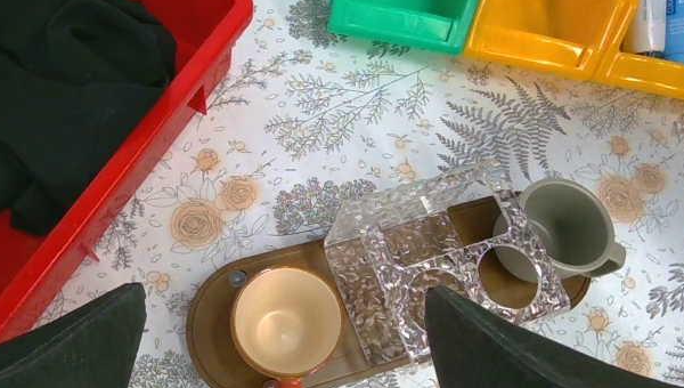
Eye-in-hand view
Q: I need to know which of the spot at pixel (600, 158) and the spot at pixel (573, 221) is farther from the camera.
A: the spot at pixel (600, 158)
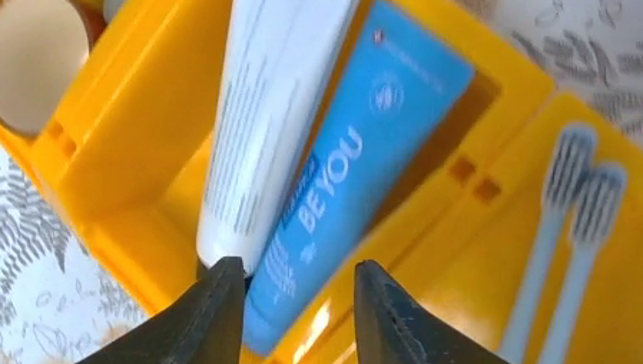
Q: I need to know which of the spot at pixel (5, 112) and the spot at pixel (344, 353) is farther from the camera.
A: the spot at pixel (5, 112)
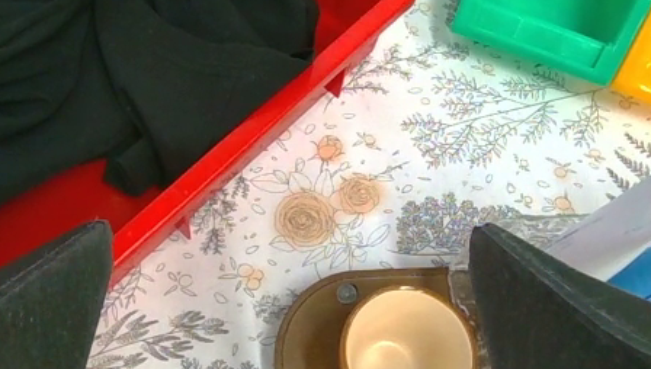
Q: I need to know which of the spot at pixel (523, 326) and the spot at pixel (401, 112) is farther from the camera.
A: the spot at pixel (401, 112)
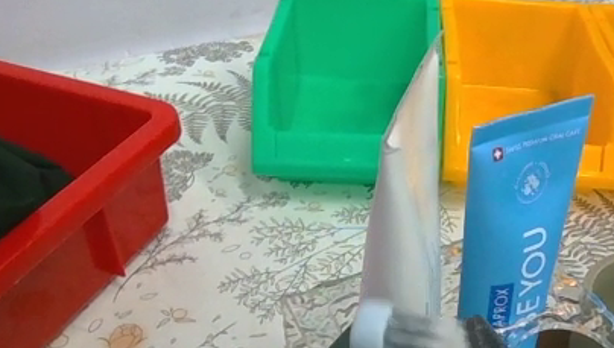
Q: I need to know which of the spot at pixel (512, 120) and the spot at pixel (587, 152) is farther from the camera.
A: the spot at pixel (587, 152)
